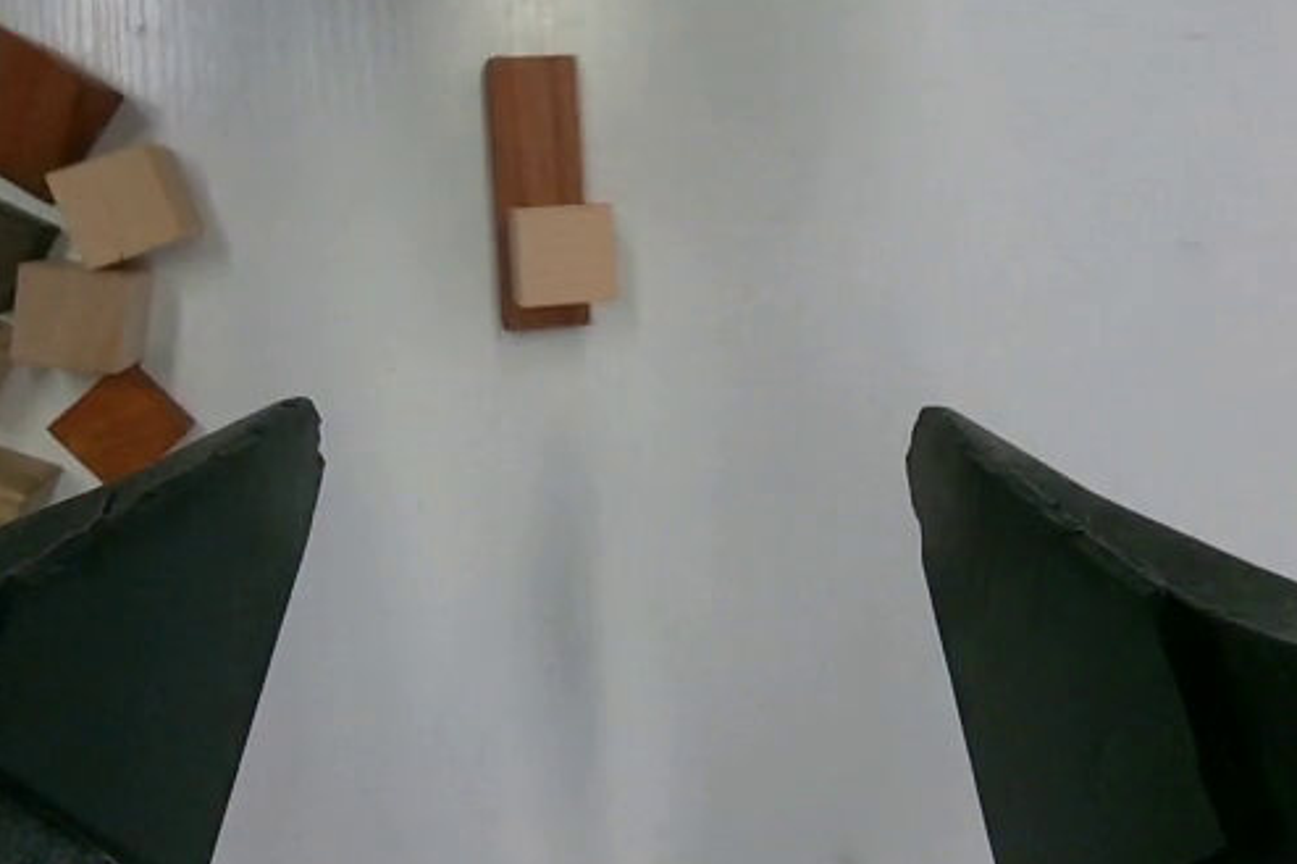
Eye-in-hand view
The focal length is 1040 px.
Edge to edge, the light tan cube located at (560, 240) spans 1.2 inches.
The light tan cube located at (560, 240) is at a depth of 12.2 inches.
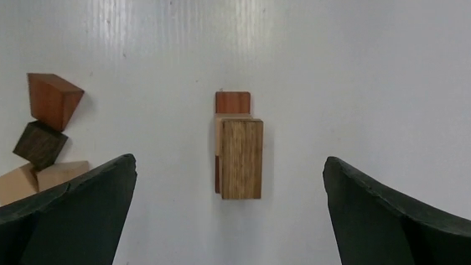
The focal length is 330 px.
Edge to edge, the dark brown block located at (41, 144) spans 1.3 inches.
The tan block located at (18, 184) is at a depth of 10.2 inches.
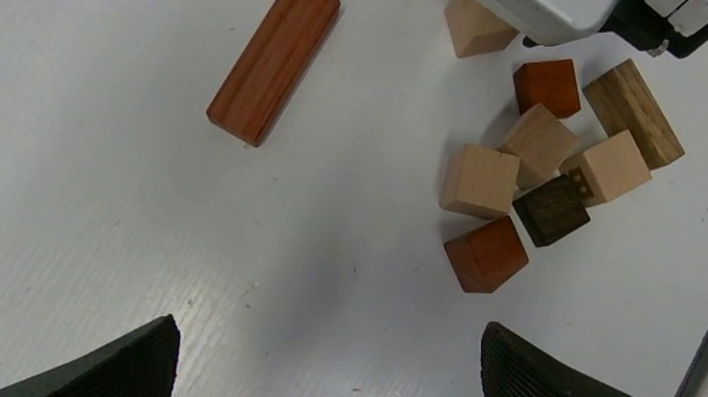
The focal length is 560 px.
Edge to edge, the dark block located at (551, 210) spans 1.3 inches.
The dark block located at (551, 210) is at a depth of 11.8 inches.
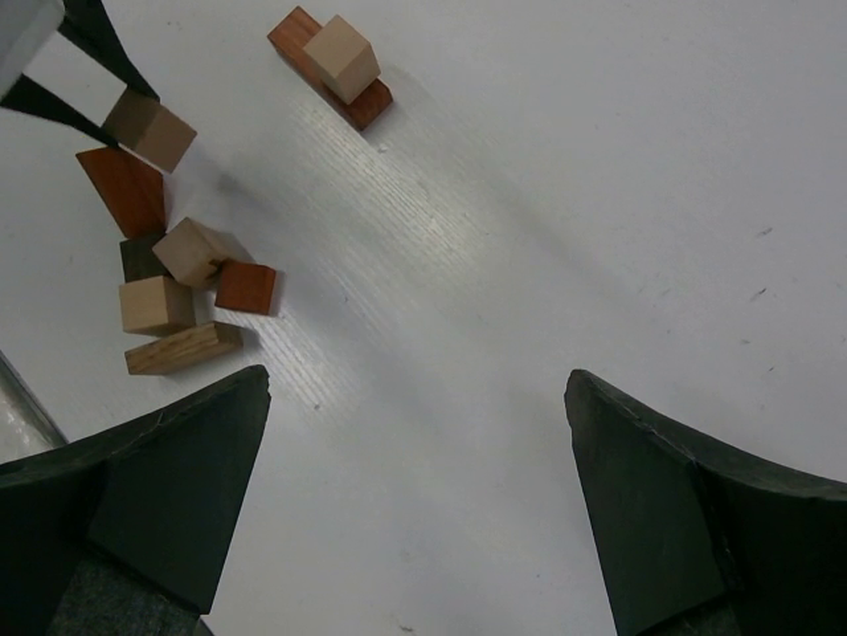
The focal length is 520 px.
The light tan cube located at (192, 251) is at a depth of 12.1 inches.
